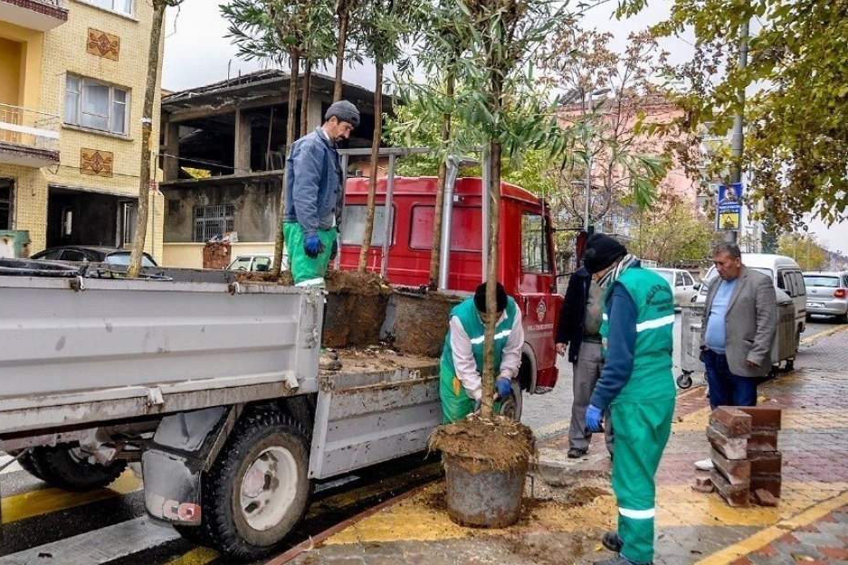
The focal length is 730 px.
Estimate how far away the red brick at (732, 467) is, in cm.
491.8
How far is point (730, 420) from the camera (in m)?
4.93
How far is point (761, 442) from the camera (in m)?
5.06
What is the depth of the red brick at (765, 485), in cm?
502.3
